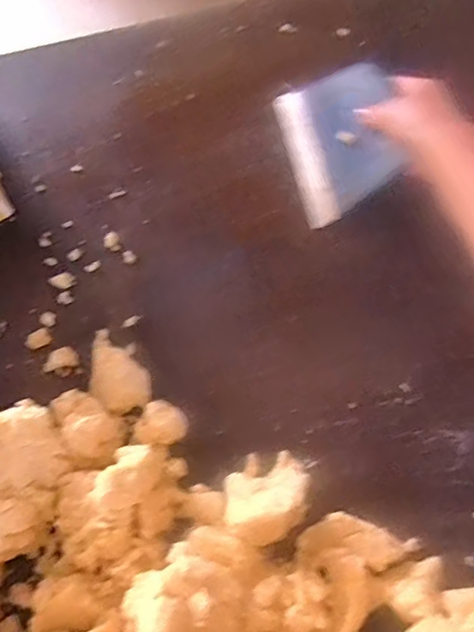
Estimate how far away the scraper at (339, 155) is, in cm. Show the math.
Edges: (324, 76), (363, 200)
Physical size ≈ 13.2 cm
Size in the image = √((363 - 324)² + (200 - 76)²) = 130 px
Focal length ≈ 560 px
Distance = focal length × physical size / size in the image = 560 × 13.2 / 130 = 56.9 cm
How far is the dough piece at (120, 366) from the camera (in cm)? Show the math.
Edges: (106, 330), (106, 409)
Physical size ≈ 6.9 cm
Size in the image = 409 - 330 = 79 px
Distance = focal length × physical size / size in the image = 560 × 6.9 / 79 = 48.9 cm
